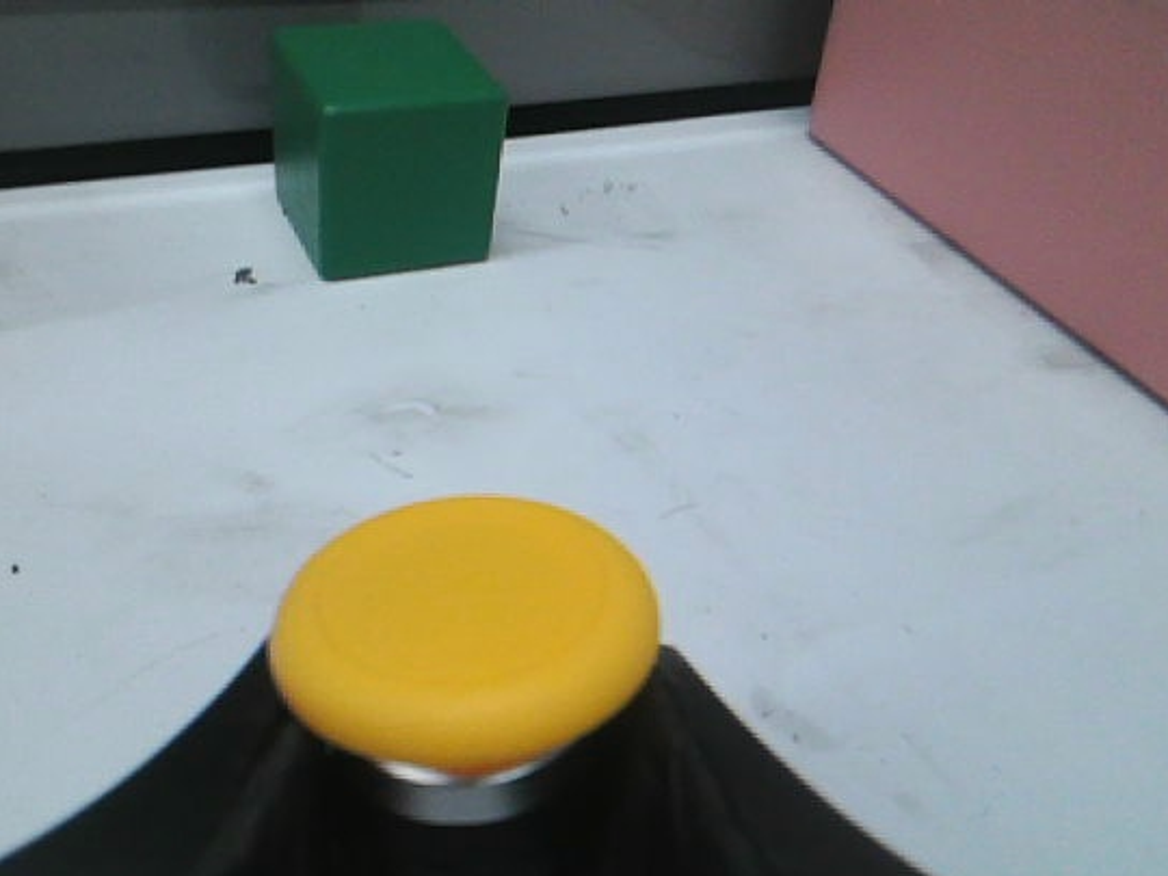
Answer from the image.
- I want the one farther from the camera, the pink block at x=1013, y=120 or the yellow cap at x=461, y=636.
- the pink block
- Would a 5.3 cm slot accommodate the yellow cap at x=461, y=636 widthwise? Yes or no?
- yes
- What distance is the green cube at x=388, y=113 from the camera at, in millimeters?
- approximately 254 mm
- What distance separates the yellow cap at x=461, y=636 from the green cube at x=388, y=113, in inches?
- approximately 7.3 in
